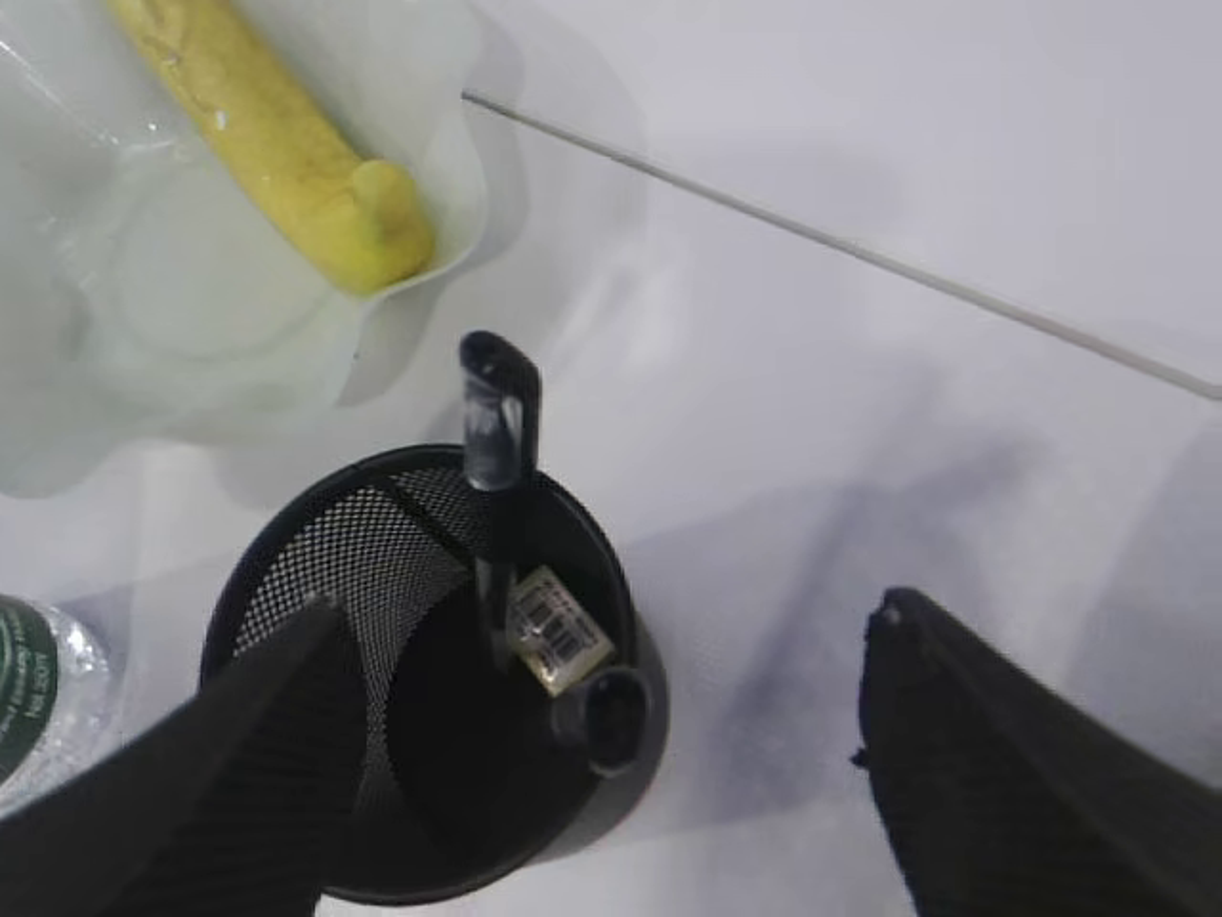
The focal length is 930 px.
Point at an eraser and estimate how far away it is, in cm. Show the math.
Location: (556, 629)
Edges: (520, 657), (581, 607)
Apparent size = √((581 − 520)² + (657 − 607)²) = 79 px
Real size ≈ 2.1 cm
Distance from the camera = focal length × real size / apparent size = 930 × 2.1 / 79 = 24.7 cm
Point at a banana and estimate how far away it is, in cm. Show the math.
Location: (268, 134)
Edges: (229, 171), (308, 92)
Apparent size = √((308 − 229)² + (171 − 92)²) = 112 px
Real size ≈ 3.9 cm
Distance from the camera = focal length × real size / apparent size = 930 × 3.9 / 112 = 32.4 cm
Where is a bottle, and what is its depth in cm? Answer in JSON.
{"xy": [29, 688], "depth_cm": 24.9}
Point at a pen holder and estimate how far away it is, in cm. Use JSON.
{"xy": [382, 554], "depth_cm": 22.7}
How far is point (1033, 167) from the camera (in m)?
0.309
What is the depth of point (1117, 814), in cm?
7.1
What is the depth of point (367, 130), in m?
0.342
